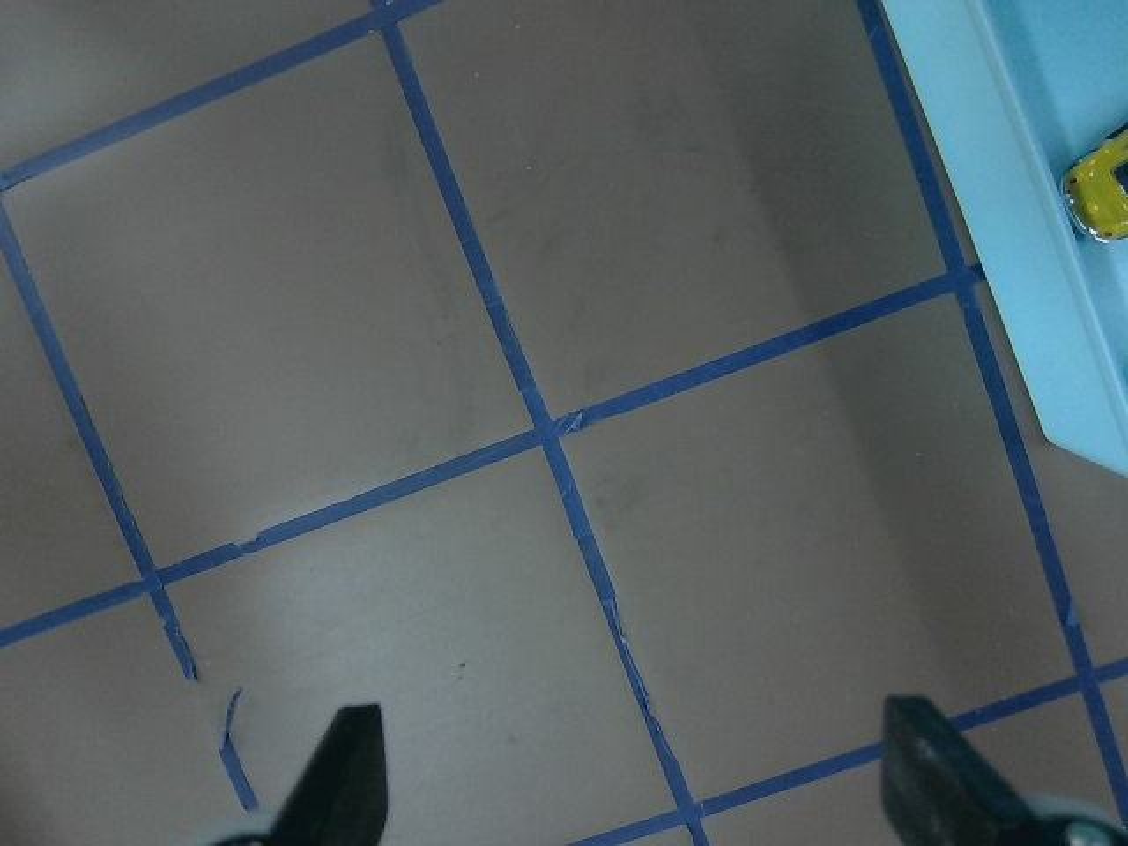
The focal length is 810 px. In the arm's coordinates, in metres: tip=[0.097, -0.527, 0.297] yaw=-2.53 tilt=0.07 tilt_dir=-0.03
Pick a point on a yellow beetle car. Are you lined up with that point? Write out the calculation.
Yellow beetle car: at (1095, 185)
Going straight down, the gripper lands at: (620, 497)
Error right in the picture: about 0.238 m
Error up in the picture: about 0.159 m
Picture right, in the arm's axes = (cos(yaw), sin(yaw)) = (cos(-2.53), sin(-2.53)) = (-0.819, -0.574)
Picture up, in the arm's axes = (-sin(yaw), cos(yaw)) = (0.574, -0.819)
Move = error right * picture right + error up * picture up = 0.238 * (-0.819, -0.574) + 0.159 * (0.574, -0.819) = (-0.104, -0.267) m
Target = tip + move = (0.097, -0.527) + (-0.104, -0.267) = (-0.007, -0.794) m
Distance to move = sqrt((-0.104)^2 + (-0.267)^2) = 0.287 m
Lined up (within 0.02 m)? 0.287 >= 0.02, so no
